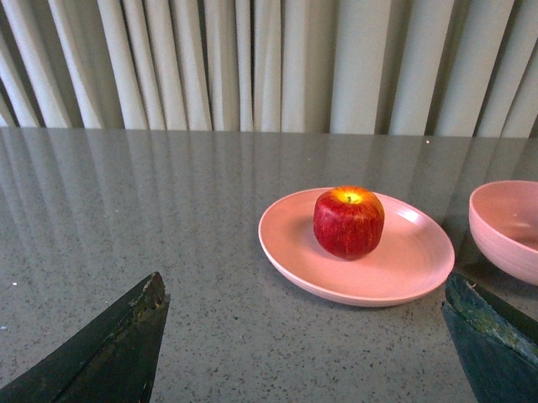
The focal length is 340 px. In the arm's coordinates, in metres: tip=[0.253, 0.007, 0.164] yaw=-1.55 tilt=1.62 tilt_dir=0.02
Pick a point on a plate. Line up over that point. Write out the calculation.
Plate: at (395, 269)
Going straight down, the gripper lands: below the picture
Offset right in the picture ≈ 0.122 m
Offset up in the picture ≈ 0.182 m
Picture right, in the arm's axes = (cos(yaw), sin(yaw)) = (cos(-1.55), sin(-1.55)) = (0.021, -1.000)
Picture up, in the arm's axes = (-sin(yaw), cos(yaw)) = (1.000, 0.021)
Move = offset right × picture right + offset up × picture up = 0.122 × (0.021, -1.000) + 0.182 × (1.000, 0.021) = (0.185, -0.118) m
New position = tip + move = (0.253, 0.007) + (0.185, -0.118) = (0.438, -0.111) m
Distance to move = √(0.185² + (-0.118)²) = 0.219 m
Already lined up (within 0.02 m)? 0.219 ≥ 0.02, so no
